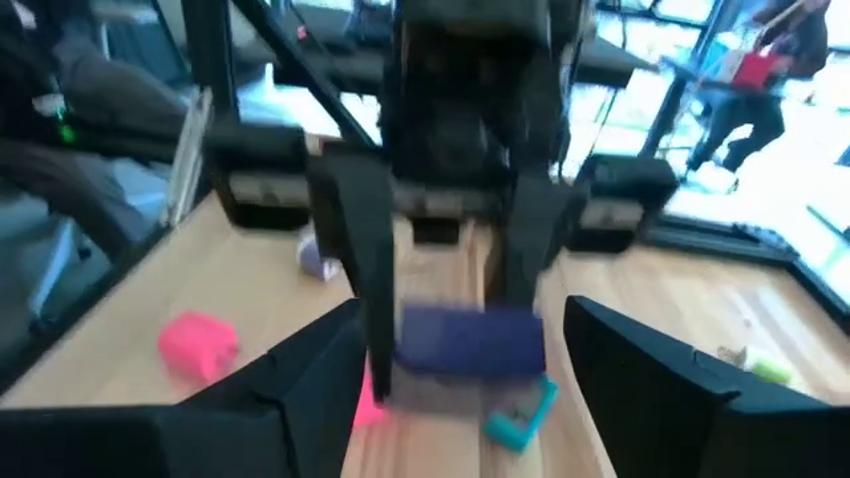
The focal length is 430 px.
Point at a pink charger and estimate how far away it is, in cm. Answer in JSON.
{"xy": [199, 339], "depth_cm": 29.7}
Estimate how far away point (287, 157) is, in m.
0.16
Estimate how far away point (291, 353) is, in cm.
7.3
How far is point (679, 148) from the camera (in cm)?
306.5
